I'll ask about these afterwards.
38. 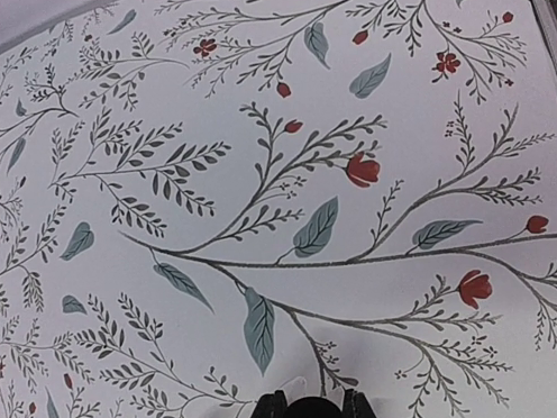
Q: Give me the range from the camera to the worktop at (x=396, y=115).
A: It's 6.9 inches away.
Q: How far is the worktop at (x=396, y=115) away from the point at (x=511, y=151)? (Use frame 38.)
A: ~2.3 inches
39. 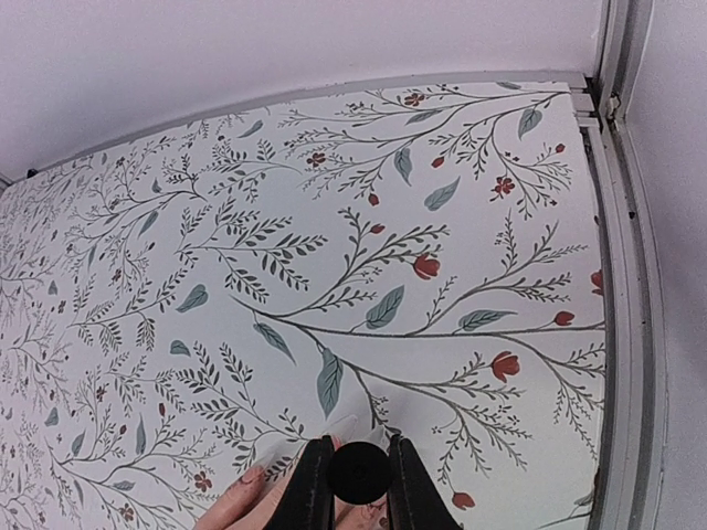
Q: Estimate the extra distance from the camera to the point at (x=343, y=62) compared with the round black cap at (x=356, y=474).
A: 9.7 inches more distance.
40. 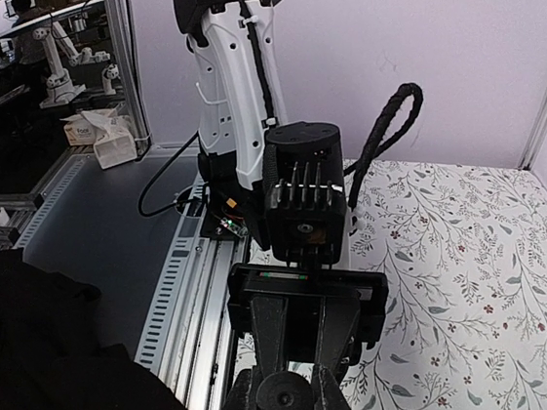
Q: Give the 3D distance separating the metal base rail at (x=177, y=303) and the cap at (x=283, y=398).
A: Around 16.7 inches, point to point.
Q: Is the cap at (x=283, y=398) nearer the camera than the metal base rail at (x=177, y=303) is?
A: yep
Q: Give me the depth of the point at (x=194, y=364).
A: The point at (x=194, y=364) sits about 15.3 inches away.
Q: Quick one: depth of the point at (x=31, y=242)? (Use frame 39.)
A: The point at (x=31, y=242) sits about 17.0 inches away.
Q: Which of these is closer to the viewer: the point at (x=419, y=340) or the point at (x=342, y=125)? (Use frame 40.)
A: The point at (x=419, y=340), by the look of it.
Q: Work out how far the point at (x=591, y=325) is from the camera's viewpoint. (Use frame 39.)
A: 6.9 inches, roughly.
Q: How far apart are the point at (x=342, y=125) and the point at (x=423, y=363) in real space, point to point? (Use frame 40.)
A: Estimated: 21.4 inches.
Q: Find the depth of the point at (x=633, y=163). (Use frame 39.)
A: Maybe 9.8 inches.
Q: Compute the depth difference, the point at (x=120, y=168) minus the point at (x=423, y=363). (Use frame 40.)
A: 14.2 inches, approximately.
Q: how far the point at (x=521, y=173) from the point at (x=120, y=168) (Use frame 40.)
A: Somewhere around 39.4 inches.
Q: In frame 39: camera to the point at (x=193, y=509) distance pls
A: Roughly 7.8 inches.
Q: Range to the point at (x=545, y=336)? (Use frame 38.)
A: The depth is 5.2 inches.
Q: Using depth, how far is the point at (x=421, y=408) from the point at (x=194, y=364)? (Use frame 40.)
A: About 11.6 inches apart.
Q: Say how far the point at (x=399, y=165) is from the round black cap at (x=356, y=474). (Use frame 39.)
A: Best guess: 8.7 inches.
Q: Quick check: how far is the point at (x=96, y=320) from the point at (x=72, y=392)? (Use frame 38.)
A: About 2.1 inches, straight-line.
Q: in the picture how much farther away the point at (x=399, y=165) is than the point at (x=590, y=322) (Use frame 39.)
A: The gap is 3.3 inches.
